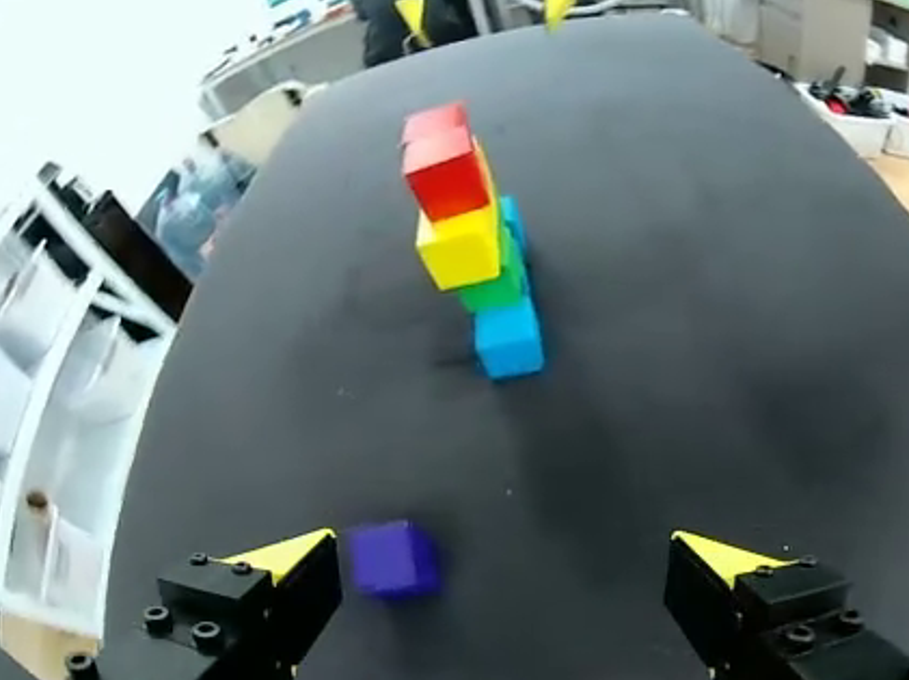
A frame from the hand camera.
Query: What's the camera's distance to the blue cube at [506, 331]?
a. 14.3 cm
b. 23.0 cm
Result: b
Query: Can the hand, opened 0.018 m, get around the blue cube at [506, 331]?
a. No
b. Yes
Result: a
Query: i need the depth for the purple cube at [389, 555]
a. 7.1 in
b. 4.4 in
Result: a
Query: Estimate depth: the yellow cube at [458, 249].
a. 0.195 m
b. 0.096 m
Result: a
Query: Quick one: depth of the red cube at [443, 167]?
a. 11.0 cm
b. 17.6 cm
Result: b
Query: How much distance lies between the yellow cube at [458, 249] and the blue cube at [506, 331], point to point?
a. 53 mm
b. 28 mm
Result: a
